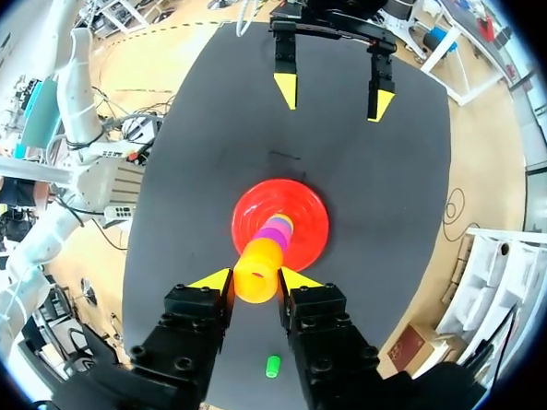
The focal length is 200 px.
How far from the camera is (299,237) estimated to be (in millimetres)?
322

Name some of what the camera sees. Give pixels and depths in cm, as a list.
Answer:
- green cylinder (272, 367): 31.3 cm

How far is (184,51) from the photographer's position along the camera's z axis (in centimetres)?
101.5

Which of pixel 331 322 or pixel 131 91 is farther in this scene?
pixel 131 91

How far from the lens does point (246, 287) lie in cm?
10.9

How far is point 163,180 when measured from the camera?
37.2cm

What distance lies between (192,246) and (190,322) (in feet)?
1.072

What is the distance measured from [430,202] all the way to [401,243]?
0.112 m

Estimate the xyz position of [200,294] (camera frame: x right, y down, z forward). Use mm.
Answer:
(-34, 43, 82)

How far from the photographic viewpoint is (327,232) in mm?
320

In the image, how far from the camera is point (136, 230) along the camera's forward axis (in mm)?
381

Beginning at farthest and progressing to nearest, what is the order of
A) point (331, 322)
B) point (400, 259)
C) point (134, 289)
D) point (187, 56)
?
point (187, 56)
point (134, 289)
point (400, 259)
point (331, 322)

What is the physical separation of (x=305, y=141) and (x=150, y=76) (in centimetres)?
151.7

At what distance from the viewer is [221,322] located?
8.0 centimetres

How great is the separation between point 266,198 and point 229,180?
0.083 metres

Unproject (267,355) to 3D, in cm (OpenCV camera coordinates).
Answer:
(-0.9, 34.8, 35.2)

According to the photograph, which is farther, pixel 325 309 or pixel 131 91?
pixel 131 91

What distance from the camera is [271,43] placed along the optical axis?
346 mm
